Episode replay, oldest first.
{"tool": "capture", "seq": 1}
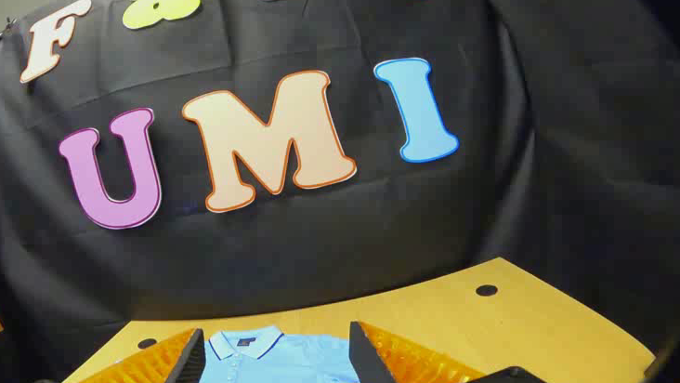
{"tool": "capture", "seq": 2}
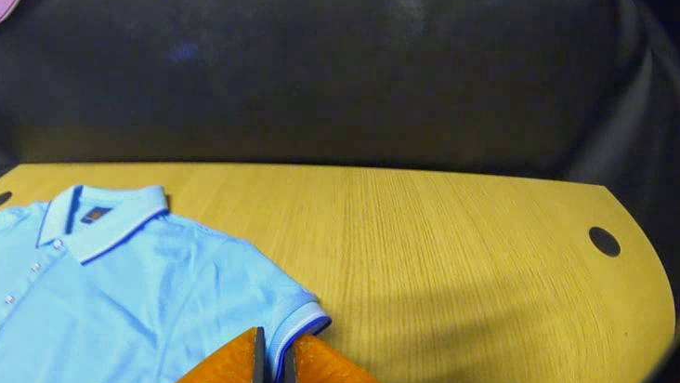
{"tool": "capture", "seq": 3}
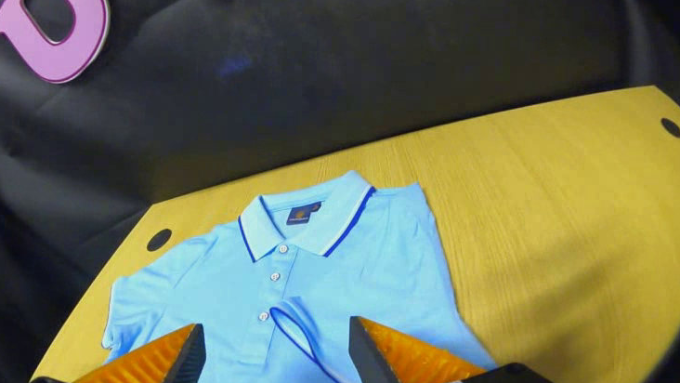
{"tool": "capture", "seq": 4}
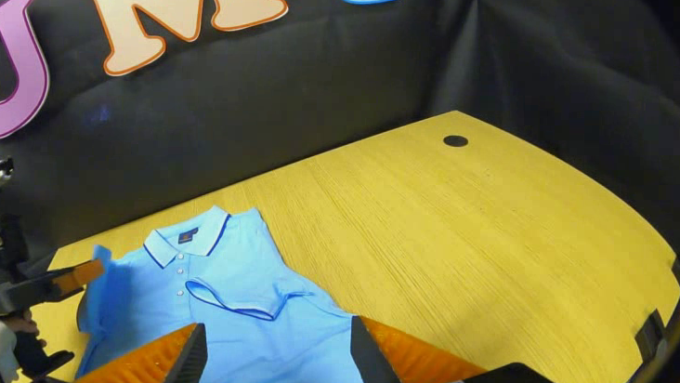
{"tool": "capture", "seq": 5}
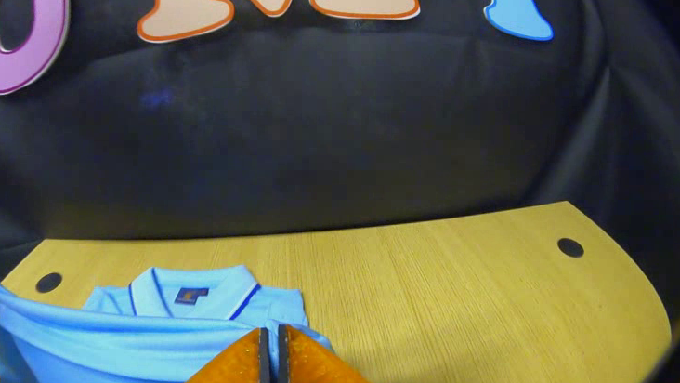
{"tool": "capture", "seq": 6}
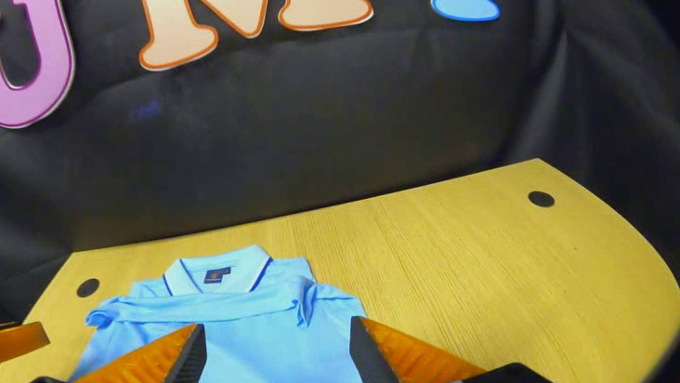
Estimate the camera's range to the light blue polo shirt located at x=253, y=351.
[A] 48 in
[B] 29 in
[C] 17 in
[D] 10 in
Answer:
[D]
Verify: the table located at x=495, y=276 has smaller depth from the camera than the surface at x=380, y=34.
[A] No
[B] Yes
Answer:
[B]
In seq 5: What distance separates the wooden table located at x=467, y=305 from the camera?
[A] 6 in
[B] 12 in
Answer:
[B]
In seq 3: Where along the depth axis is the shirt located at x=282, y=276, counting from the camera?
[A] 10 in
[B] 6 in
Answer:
[A]
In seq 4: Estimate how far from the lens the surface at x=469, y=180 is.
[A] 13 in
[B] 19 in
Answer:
[B]
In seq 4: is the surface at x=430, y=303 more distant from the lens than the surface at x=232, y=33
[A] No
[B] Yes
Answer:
[A]
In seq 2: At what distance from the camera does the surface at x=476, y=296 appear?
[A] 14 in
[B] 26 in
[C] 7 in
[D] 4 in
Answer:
[C]
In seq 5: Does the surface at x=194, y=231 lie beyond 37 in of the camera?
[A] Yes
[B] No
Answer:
[B]
